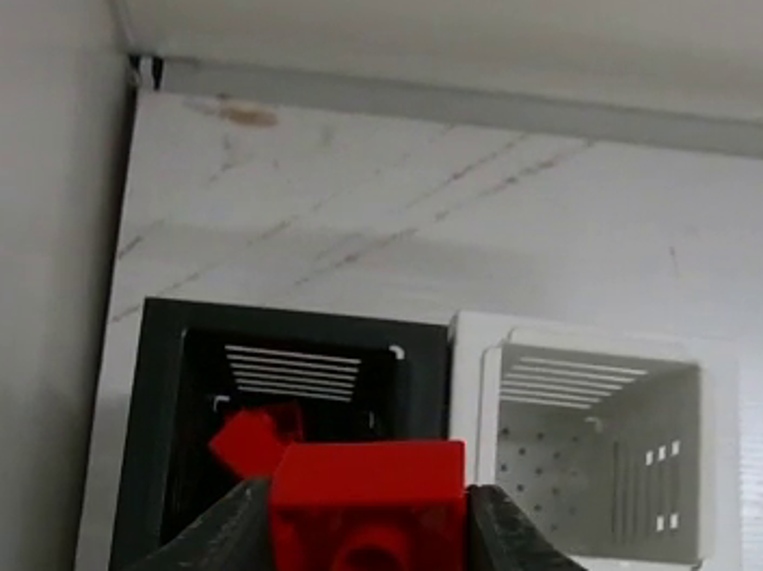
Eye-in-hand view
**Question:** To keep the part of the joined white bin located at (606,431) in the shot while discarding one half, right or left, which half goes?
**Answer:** left

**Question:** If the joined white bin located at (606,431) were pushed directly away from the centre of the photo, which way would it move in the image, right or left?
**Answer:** right

